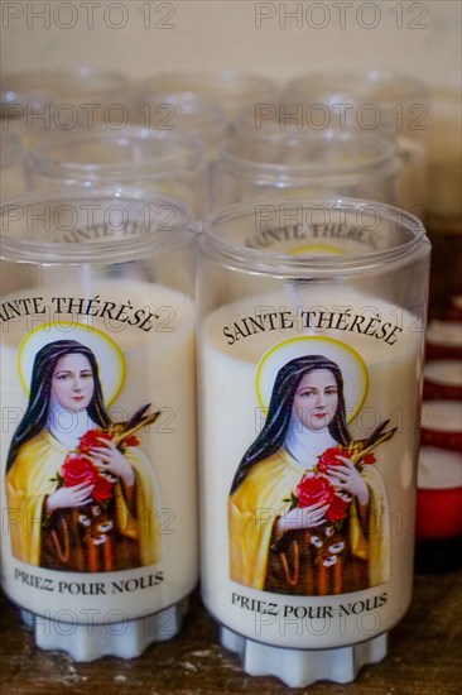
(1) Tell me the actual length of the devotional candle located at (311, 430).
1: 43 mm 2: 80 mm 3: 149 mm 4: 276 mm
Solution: 3
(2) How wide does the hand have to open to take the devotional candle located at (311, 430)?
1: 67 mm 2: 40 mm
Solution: 1
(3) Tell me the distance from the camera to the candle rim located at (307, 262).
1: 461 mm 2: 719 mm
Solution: 1
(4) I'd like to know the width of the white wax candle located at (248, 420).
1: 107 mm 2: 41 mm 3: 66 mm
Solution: 3
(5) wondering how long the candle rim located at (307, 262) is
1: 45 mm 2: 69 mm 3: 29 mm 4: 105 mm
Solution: 2
